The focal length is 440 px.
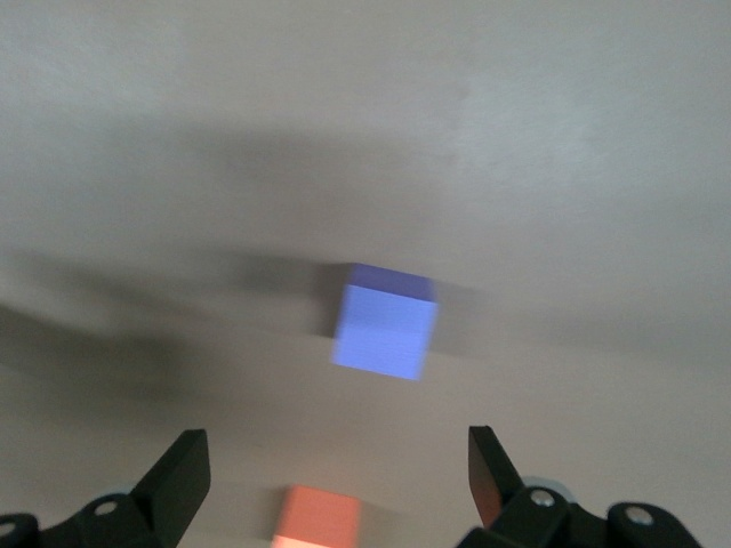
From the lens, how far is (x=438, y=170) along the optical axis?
0.329 metres

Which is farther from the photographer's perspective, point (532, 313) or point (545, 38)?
point (532, 313)

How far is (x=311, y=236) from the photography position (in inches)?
13.69

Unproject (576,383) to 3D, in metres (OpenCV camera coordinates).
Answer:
(0.176, 0.091, 0.373)

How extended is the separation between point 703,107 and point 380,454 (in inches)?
14.65

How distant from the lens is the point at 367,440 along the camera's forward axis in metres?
0.399

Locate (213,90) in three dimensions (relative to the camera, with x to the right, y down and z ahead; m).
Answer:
(-0.113, -0.135, 0.321)

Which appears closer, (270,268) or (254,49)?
(254,49)

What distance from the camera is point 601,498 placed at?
405 mm

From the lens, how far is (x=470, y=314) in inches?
14.18

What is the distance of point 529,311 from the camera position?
14.04 inches

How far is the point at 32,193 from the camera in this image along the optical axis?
0.349 meters

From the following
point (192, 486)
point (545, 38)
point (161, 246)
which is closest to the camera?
point (192, 486)

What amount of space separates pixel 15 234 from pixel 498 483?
0.416 metres

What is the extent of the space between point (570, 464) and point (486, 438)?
32.1 cm

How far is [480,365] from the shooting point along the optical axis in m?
0.373

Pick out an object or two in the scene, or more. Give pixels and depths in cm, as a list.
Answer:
- purple block [387, 331]: 30.2 cm
- orange block [321, 517]: 39.0 cm

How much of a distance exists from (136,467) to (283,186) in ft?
1.019
